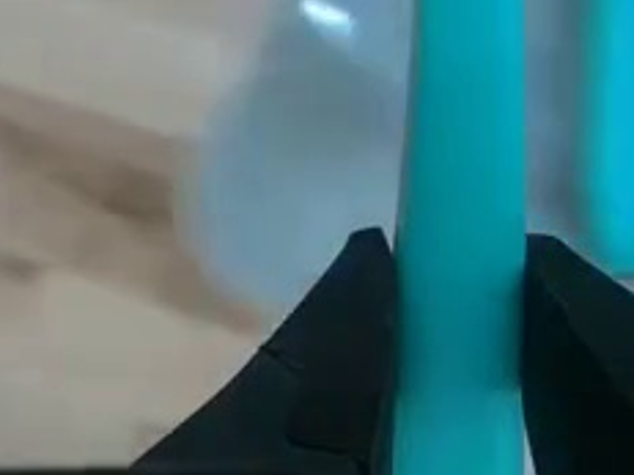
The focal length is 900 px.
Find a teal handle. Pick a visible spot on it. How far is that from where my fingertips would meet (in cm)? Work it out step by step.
Where the fingertips would meet: pixel (472, 282), depth: about 10.9 cm
Teal handle: pixel (462, 201), depth: about 9.4 cm
Forward = object depth - fingertip depth = 9.4 - 10.9 = -1.5 cm
Right of the fingertips: about -0.3 cm
Down from the fingertips: about -1.1 cm
Distance = sqrt(forward^2 + right^2 + down^2) = sqrt((-1.5)^2 + (-0.3)^2 + (-1.1)^2) = 1.9 cm
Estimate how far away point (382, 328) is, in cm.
7.9
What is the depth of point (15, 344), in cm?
28.4
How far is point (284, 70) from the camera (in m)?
0.243
